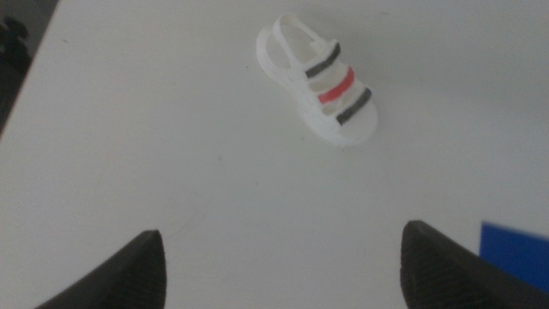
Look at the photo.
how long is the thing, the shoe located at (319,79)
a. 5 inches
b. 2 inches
a
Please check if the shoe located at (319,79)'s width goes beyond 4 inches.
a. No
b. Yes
a
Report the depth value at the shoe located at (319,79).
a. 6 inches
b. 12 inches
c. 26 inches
b
